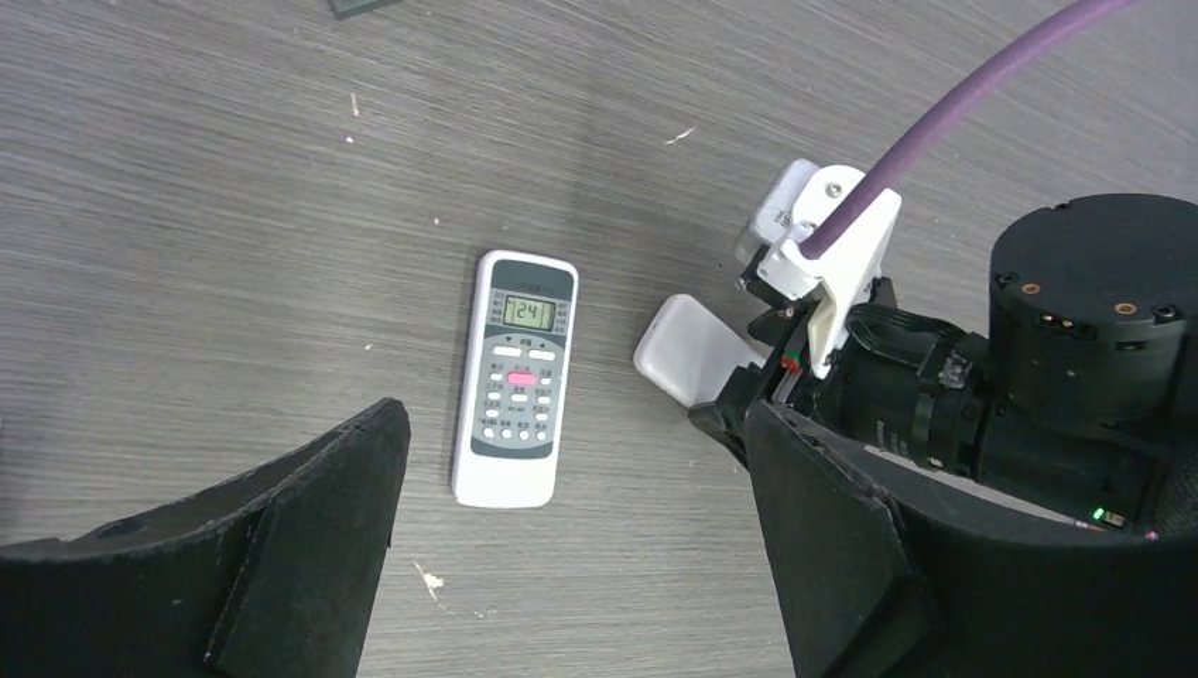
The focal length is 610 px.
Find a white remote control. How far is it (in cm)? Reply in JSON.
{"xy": [526, 288], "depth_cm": 32.0}
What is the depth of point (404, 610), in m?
0.314
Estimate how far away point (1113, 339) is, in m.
0.167
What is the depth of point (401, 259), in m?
0.310
